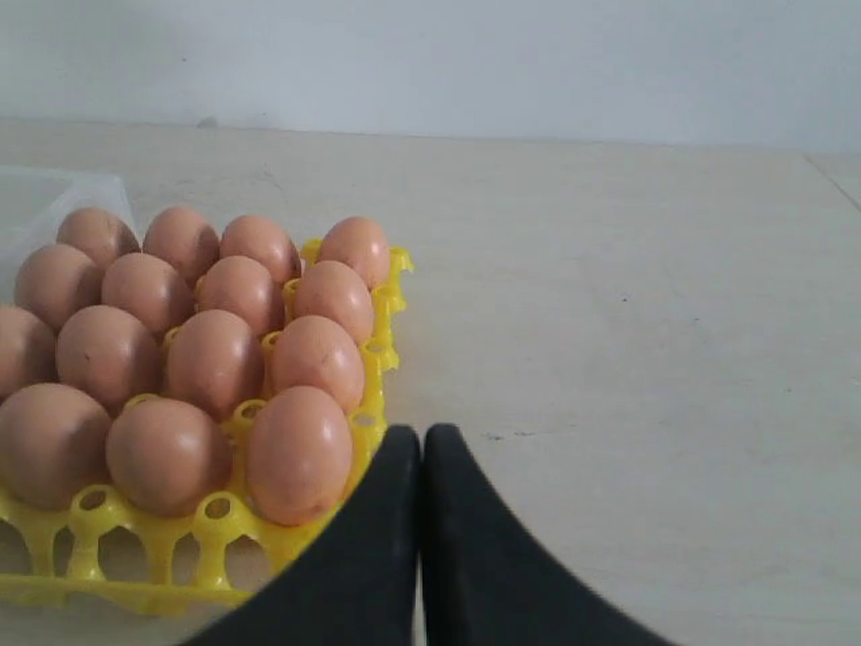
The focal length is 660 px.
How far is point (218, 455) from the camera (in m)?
0.268
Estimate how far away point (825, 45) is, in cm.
60.6
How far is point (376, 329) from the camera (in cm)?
34.4
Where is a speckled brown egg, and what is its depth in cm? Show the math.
Position in the image: (109, 355)
Edges: (64, 328), (159, 388)
Apparent size = √((159 - 64)² + (388 - 328)²) = 112 px
Real size ≈ 4.8 cm
Depth = focal length · real size / apparent size = 660 · 4.8 / 112 = 28.3 cm
